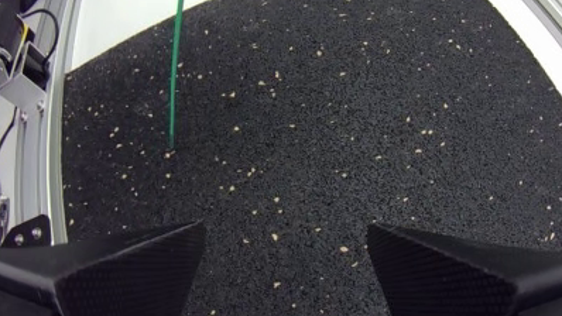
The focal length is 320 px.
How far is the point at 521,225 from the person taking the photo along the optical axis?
9.02 inches

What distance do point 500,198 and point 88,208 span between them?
1.383 ft

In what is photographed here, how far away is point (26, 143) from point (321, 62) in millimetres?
401

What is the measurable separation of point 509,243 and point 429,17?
0.856ft

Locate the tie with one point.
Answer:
(177, 35)

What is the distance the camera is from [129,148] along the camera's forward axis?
1.070 ft

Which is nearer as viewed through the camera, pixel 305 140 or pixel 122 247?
pixel 122 247

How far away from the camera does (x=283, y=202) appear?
0.278 m

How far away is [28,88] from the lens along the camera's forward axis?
1.085 ft

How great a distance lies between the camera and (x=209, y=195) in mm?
292

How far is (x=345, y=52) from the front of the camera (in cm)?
32.0

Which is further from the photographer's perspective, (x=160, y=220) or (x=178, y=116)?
(x=178, y=116)

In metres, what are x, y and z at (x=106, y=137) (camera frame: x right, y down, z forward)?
(-0.205, -0.022, 0.338)

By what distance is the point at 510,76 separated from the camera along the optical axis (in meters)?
0.278

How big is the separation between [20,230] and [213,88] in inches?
11.47

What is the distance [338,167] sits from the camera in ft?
0.919

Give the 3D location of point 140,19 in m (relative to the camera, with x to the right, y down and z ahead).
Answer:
(-0.213, -0.207, 0.418)

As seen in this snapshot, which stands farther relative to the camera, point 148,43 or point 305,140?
point 148,43
